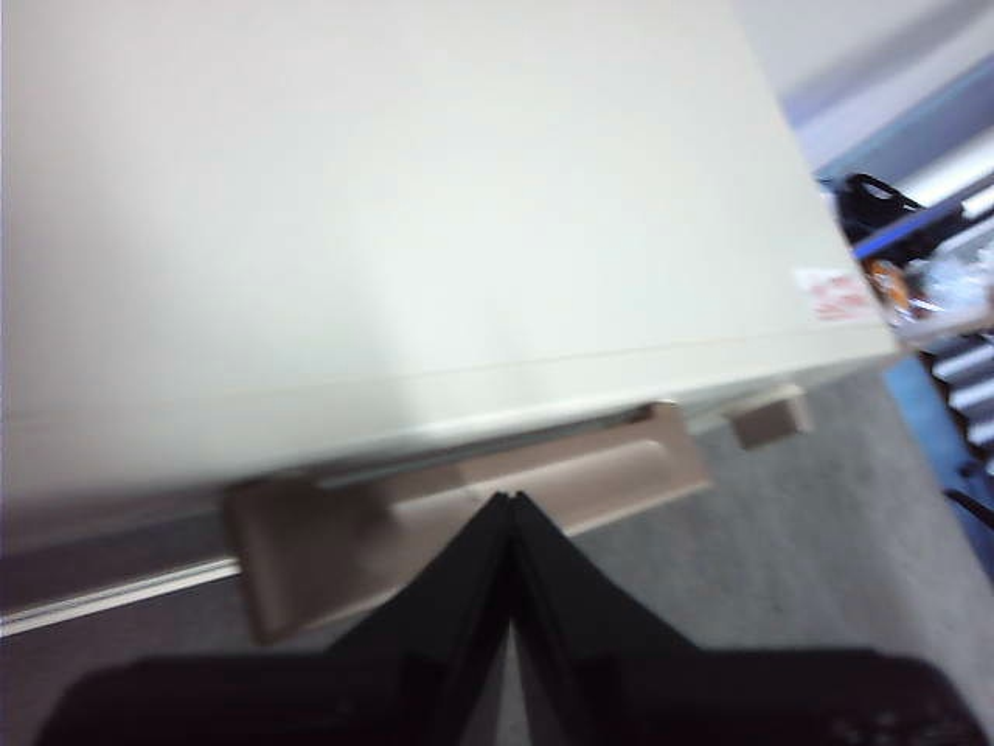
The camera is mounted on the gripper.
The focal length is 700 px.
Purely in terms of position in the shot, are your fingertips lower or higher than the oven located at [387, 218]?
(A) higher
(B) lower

(B)

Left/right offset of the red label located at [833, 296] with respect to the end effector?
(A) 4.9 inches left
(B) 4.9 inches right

(B)

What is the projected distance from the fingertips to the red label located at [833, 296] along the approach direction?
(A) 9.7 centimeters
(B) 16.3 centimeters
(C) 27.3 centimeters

(B)

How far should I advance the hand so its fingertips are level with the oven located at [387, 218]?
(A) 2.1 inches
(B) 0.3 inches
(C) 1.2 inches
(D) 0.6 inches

(A)

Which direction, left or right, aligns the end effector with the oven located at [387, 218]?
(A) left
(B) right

(A)

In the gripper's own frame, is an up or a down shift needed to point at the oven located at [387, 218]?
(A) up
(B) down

(A)

